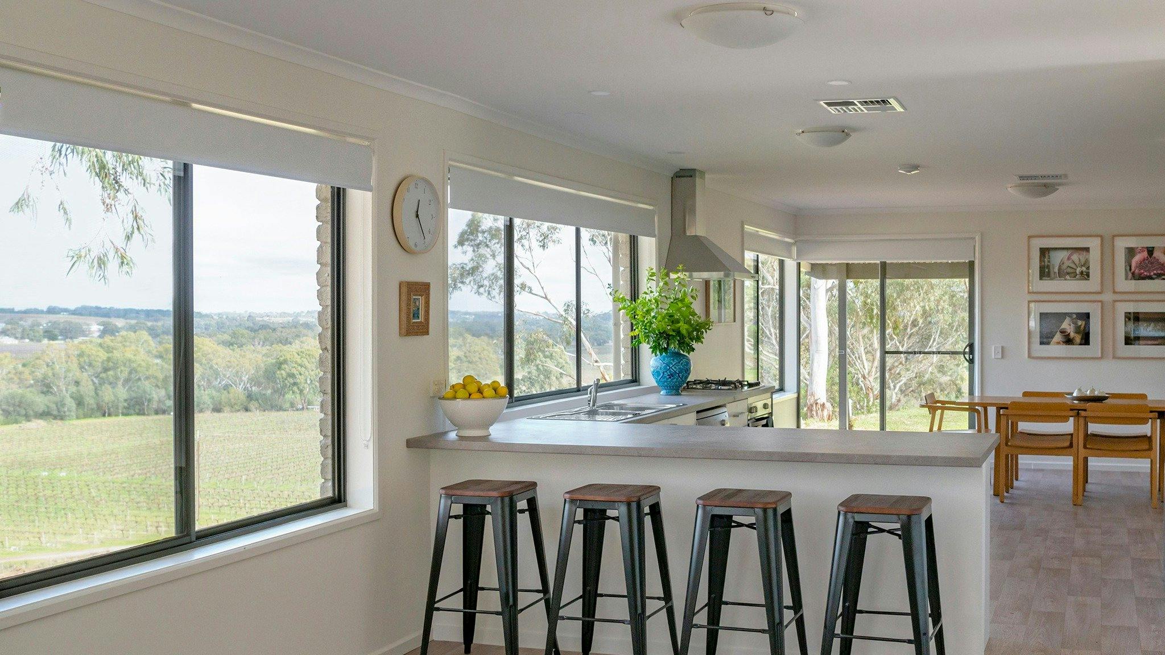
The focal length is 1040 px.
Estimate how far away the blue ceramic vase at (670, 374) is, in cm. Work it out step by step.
Endpoints: (670, 348), (670, 395)
True size ≈ 29.2 cm
Size in the image = 395 - 348 = 47 px
Depth = focal length × true size / size in the image = 1040 × 29.2 / 47 = 646.1 cm
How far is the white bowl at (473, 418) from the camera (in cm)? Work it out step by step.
Endpoints: (439, 403), (507, 401)
True size ≈ 28.7 cm
Size in the image = √((507 - 439)² + (403 - 401)²) = 68 px
Depth = focal length × true size / size in the image = 1040 × 28.7 / 68 = 438.9 cm
